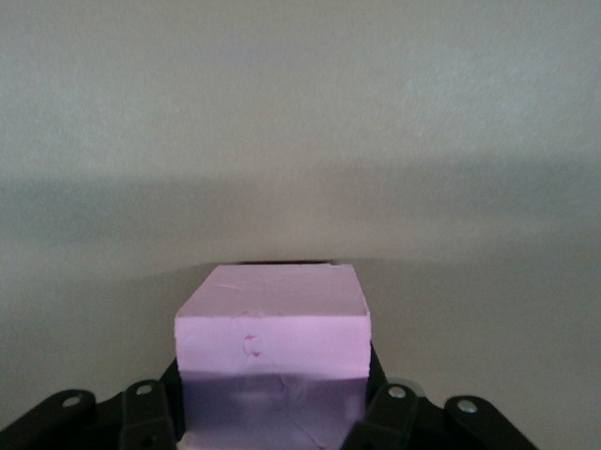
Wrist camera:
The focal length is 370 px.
1. How far is the pink block at 273,352 from the surface at 514,163? Reply in plain English.
Close to 14.9 cm.
2. Between the surface at 514,163 and the pink block at 273,352, which is at greater depth? Reply in plain English.
The surface at 514,163.
3. Distance of the surface at 41,151 from the lens? Reply in plain English.
The camera is 17.0 cm from the surface at 41,151.
4. does the surface at 200,275 exceed 10 cm in distance from the camera
yes
5. What's the z-distance of the surface at 454,121 from the camera? Reply in plain English.
The depth is 17.4 cm.
